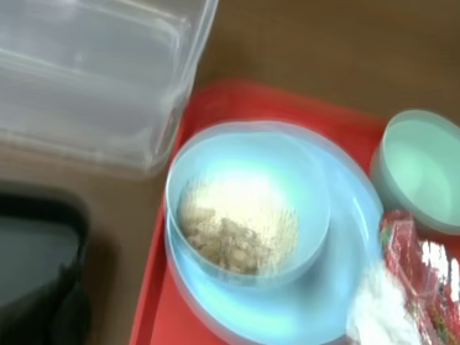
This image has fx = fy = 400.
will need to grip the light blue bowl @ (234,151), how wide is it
around 12.4 cm
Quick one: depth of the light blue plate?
around 29.4 cm
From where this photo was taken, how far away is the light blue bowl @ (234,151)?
around 32.9 cm
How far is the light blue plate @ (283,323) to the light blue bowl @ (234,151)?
around 13.7 cm
